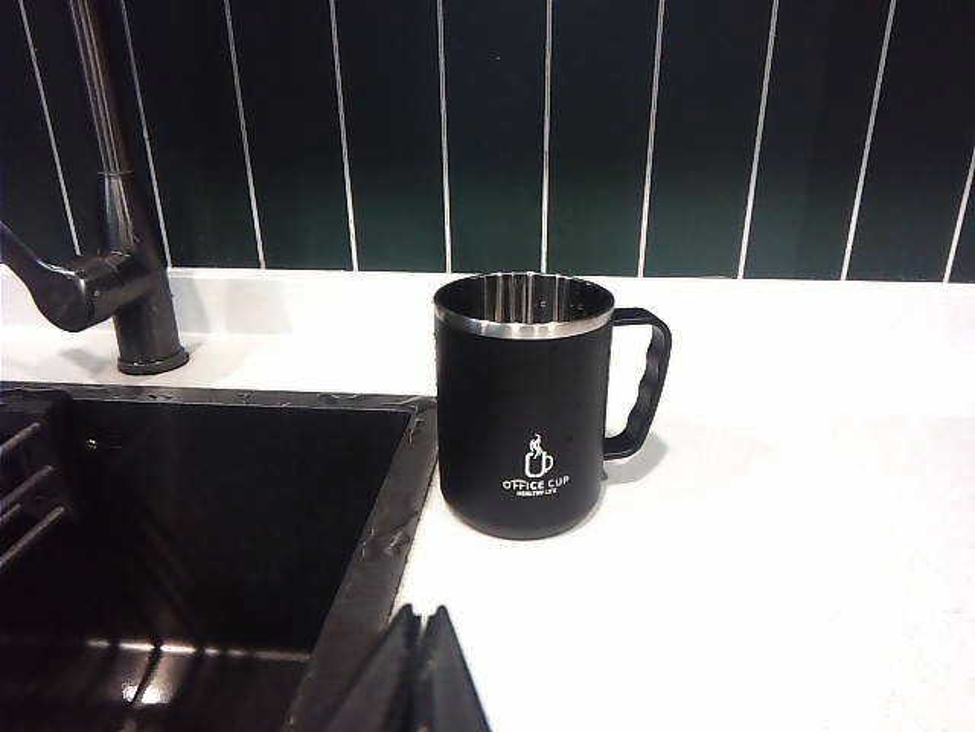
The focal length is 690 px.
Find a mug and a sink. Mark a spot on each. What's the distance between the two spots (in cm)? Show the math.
Mug: pixel (526, 409), depth ≈ 29.9 cm
Sink: pixel (200, 505), depth ≈ 48.5 cm
Difference across the image ≈ 23.3 cm
Depth difference = 48.5 − 29.9 = 18.6 cm
Distance = √(difference across the image² + depth difference²) = √(23.3² + 18.6²) = 29.8 cm
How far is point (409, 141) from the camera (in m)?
0.525
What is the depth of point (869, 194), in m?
0.515
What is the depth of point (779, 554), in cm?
32.1
